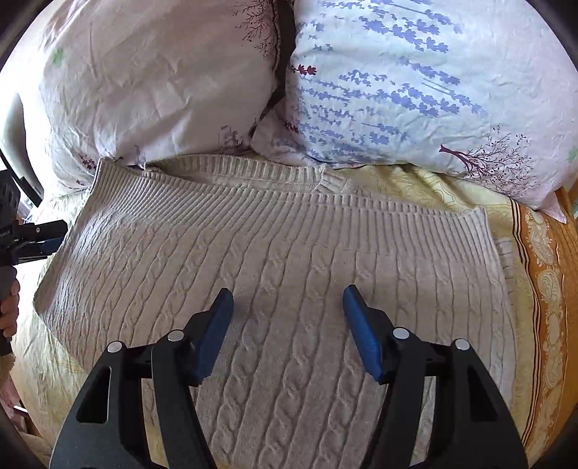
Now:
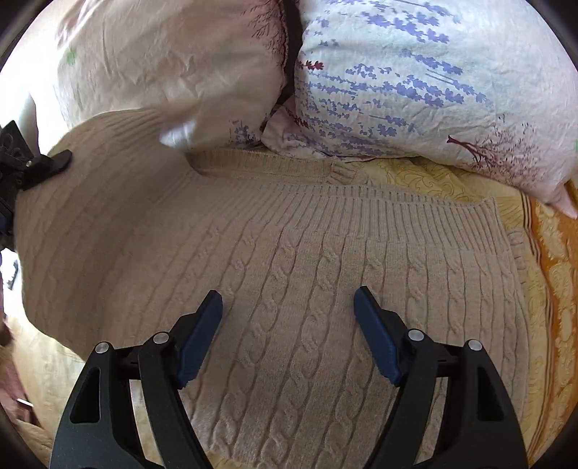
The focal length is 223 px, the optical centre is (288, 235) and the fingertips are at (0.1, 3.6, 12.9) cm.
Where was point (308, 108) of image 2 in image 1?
[299, 113]
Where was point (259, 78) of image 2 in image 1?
[250, 81]
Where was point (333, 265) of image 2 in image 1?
[322, 276]
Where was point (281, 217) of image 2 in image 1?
[269, 228]
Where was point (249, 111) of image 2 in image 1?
[239, 116]
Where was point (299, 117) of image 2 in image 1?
[289, 122]
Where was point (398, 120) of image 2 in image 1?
[391, 128]
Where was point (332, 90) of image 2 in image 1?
[324, 96]
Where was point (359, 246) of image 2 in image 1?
[348, 258]
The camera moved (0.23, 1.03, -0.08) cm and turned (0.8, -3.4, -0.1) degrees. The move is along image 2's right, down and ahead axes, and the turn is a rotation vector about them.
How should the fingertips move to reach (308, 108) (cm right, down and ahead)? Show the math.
Match in image 1: (299, 113)
Lens distortion: too large to triangulate
Depth by eye ≈ 18.6 cm
Right of the camera ≈ 1.9 cm
Down from the camera ≈ -12.0 cm
From the fingertips = (right, down, depth) − fingertips = (1.9, -12.0, 18.6) − (0.1, 3.6, 12.9) = (1.8, -15.6, 5.7) cm
Would the fingertips close on that exact spot? no
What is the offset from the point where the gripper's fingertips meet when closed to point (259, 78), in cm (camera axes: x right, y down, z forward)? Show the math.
Match in image 1: (250, 81)
Lens distortion: too large to triangulate
Depth by eye ≈ 16.0 cm
Right of the camera ≈ -2.5 cm
Down from the camera ≈ -13.8 cm
From the fingertips = (right, down, depth) − fingertips = (-2.5, -13.8, 16.0) − (0.1, 3.6, 12.9) = (-2.6, -17.4, 3.1) cm
Would the fingertips close on that exact spot? no
